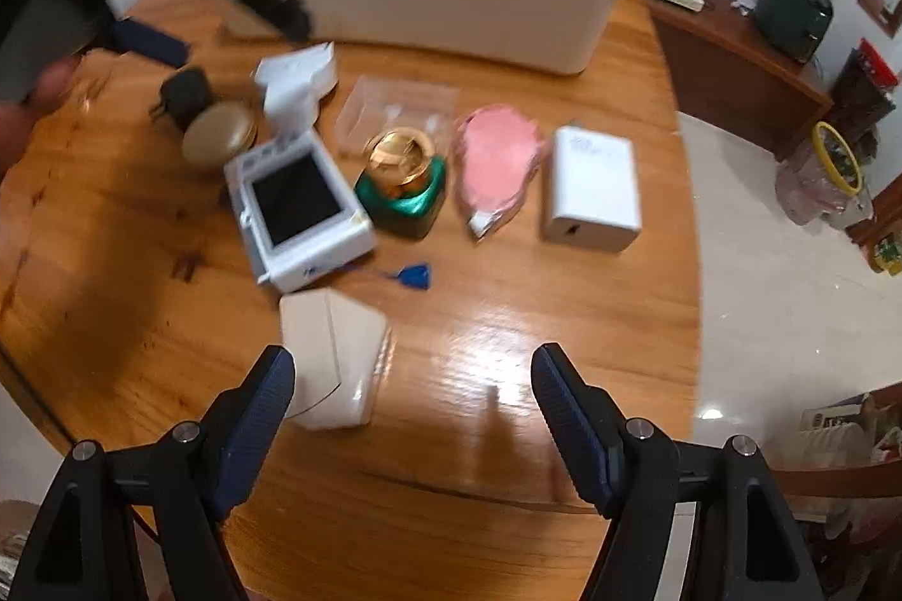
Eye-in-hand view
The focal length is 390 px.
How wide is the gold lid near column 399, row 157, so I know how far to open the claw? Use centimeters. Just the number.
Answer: 2.7
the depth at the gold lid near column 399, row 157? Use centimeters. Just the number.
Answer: 15.9
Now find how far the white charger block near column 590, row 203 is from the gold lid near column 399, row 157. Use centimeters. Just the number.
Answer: 8.8
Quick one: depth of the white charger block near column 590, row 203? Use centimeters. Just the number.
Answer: 16.5
